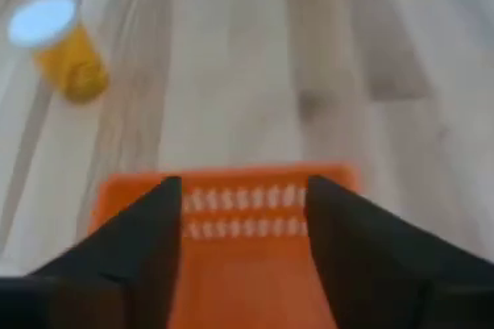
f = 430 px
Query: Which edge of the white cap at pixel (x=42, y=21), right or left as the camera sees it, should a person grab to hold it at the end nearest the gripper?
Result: right
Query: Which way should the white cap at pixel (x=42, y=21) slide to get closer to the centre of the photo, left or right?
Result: right
